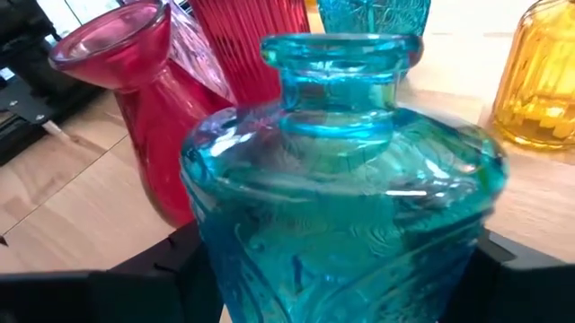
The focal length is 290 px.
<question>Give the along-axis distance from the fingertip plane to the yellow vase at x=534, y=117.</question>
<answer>7.9 cm.</answer>
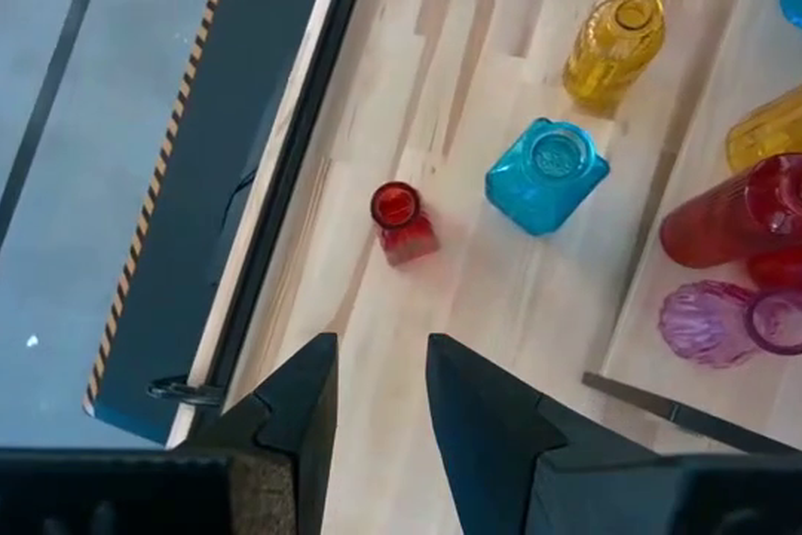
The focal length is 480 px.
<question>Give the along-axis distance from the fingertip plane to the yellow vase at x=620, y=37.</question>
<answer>29.8 cm.</answer>
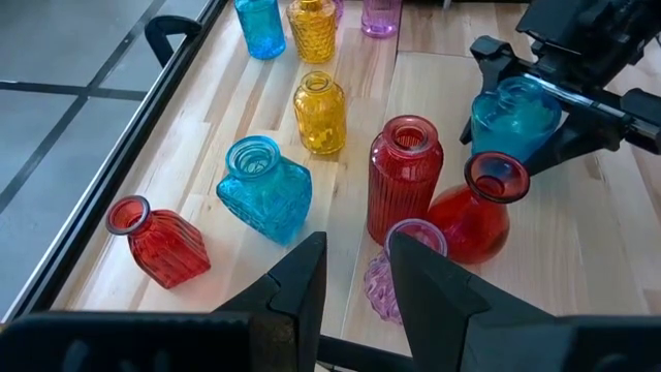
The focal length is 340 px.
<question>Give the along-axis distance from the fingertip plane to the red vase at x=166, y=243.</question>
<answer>17.4 cm.</answer>
